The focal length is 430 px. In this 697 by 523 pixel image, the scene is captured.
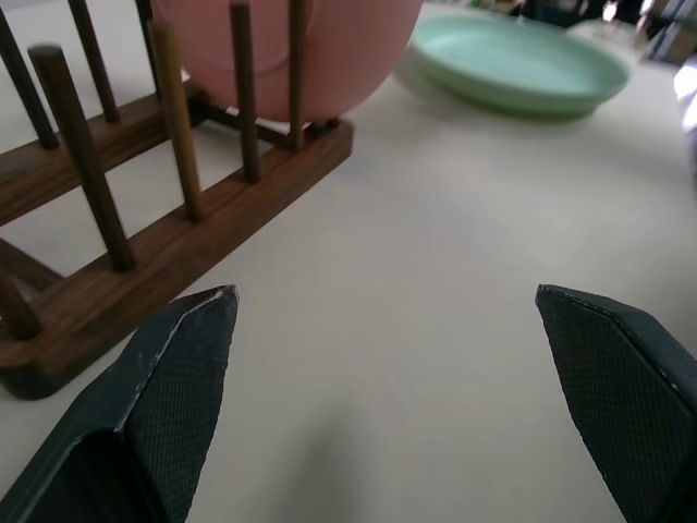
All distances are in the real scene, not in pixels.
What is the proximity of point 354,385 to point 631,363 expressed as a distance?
0.319 feet

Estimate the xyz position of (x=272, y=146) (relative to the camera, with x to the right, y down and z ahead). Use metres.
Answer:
(-0.043, -0.068, 0.245)

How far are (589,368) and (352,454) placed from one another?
80mm

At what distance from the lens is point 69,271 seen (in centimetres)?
17.9

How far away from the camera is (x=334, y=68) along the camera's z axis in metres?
0.20

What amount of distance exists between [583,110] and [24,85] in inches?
14.19

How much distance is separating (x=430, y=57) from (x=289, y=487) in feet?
1.08

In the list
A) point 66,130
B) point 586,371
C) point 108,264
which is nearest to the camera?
point 586,371

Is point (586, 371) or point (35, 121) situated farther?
point (35, 121)

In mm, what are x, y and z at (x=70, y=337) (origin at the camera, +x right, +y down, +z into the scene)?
(-90, 23, 139)

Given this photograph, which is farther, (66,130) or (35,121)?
(35,121)

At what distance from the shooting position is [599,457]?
77 millimetres

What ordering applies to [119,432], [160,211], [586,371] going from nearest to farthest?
[119,432]
[586,371]
[160,211]

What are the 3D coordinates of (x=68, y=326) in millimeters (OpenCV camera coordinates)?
(-92, 20, 140)

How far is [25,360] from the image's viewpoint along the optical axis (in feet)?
0.43

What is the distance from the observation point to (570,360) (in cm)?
8.8

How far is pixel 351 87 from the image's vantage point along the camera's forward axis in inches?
8.39

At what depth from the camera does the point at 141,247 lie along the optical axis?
168mm

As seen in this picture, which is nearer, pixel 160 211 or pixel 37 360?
pixel 37 360

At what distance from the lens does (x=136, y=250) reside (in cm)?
16.7

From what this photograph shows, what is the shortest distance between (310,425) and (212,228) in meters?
0.09

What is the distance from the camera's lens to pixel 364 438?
0.14 meters

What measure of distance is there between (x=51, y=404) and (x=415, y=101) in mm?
297
